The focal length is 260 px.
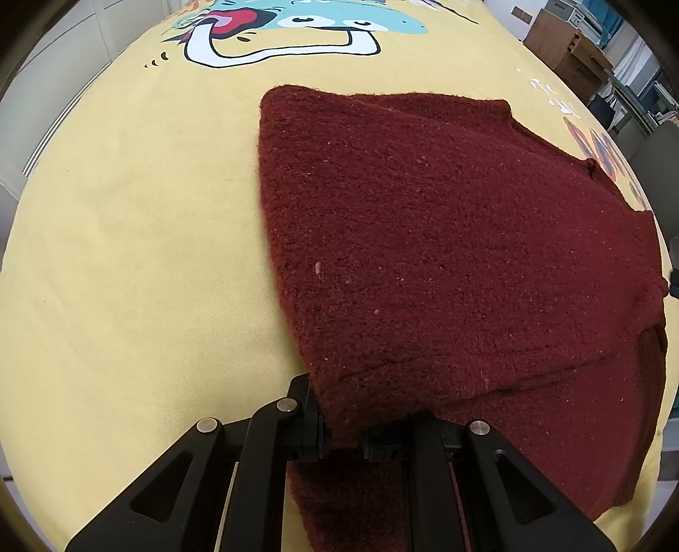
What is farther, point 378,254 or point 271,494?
point 378,254

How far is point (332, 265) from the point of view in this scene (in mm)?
95

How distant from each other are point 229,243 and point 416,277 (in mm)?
88

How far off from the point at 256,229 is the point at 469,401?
12.5cm

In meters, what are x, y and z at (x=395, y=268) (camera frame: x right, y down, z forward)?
(0.020, -0.008, 0.100)

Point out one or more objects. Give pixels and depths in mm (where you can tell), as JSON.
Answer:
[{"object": "dark red knitted sweater", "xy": [446, 255], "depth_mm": 108}, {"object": "yellow printed sheet", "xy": [127, 255], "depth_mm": 112}, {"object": "wooden cabinet", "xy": [565, 50]}]

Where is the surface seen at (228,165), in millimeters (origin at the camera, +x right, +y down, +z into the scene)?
(-69, -73, 133)

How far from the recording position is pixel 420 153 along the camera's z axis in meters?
0.12

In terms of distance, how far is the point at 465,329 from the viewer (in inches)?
3.85

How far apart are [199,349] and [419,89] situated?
0.826 feet

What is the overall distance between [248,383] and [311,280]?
5.4 centimetres

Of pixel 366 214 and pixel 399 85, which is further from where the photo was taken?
pixel 399 85

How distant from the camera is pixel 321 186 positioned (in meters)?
0.10

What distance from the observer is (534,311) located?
0.11 m

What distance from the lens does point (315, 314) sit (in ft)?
0.29

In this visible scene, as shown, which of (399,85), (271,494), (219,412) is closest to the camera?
(271,494)

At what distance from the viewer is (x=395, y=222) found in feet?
0.35

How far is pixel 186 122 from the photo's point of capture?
0.14 m
